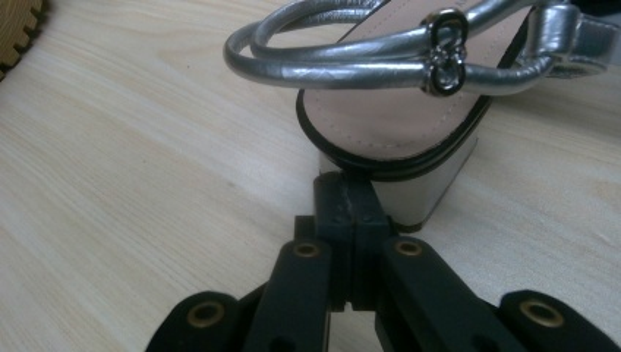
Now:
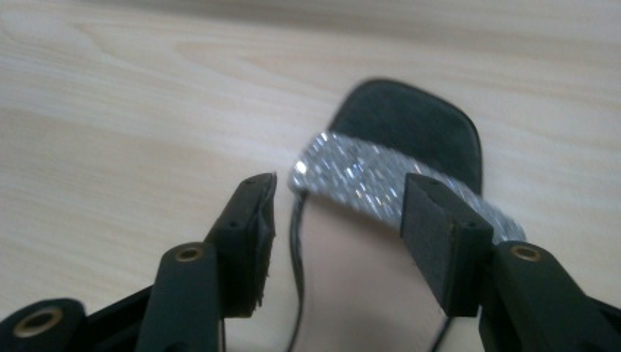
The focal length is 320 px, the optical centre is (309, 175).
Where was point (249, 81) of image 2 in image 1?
out of view
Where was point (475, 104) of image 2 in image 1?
out of view
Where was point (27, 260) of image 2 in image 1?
out of view
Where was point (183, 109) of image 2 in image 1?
out of view
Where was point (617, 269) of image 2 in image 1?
out of view
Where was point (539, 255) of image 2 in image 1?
on the gripper
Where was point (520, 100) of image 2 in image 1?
out of view
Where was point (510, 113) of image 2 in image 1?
out of view
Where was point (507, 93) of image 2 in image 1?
out of view
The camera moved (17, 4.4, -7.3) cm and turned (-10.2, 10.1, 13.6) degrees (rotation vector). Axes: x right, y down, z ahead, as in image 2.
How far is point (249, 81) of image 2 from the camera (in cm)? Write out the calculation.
In image 1: out of view, so can't triangulate
Depth ≈ 19.3 cm
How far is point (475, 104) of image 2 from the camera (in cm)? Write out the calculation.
In image 1: out of view, so can't triangulate
Depth ≈ 16.8 cm
